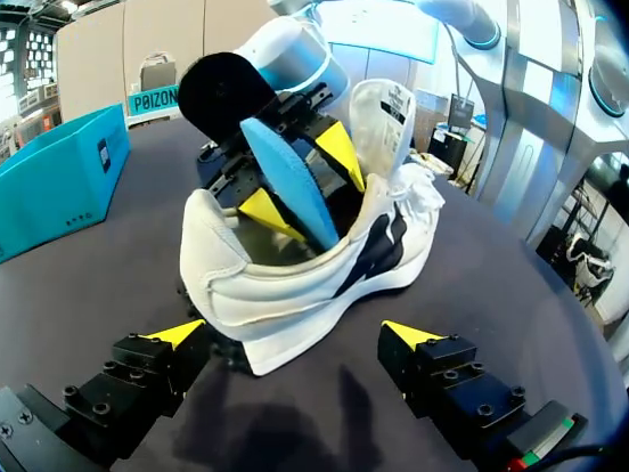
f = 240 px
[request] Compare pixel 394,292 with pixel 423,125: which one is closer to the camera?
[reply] pixel 394,292
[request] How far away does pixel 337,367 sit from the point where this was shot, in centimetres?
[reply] 16.4 centimeters
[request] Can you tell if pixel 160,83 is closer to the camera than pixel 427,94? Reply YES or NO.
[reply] YES
